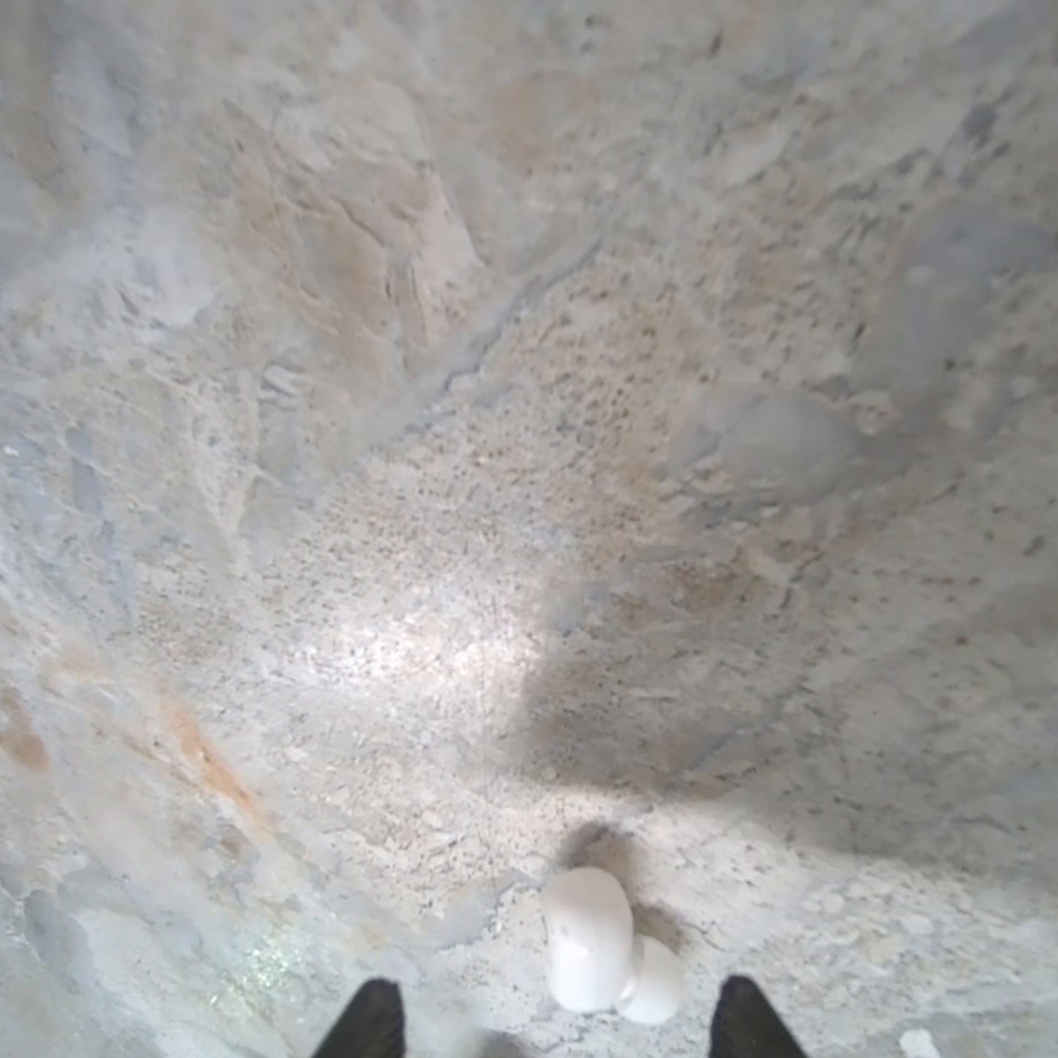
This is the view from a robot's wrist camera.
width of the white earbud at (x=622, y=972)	0.020 m
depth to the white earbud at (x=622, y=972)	0.122 m
